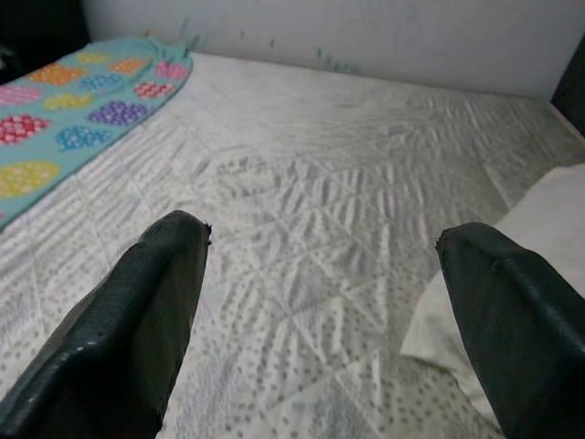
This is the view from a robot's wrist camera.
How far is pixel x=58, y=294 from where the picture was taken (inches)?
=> ~21.3 inches
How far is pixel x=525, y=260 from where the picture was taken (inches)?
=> ~2.9 inches
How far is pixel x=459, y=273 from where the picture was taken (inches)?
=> ~3.7 inches
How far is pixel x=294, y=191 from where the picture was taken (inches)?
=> ~30.8 inches
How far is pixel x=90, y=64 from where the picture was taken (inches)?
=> ~49.4 inches
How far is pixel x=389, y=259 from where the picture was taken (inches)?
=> ~25.5 inches
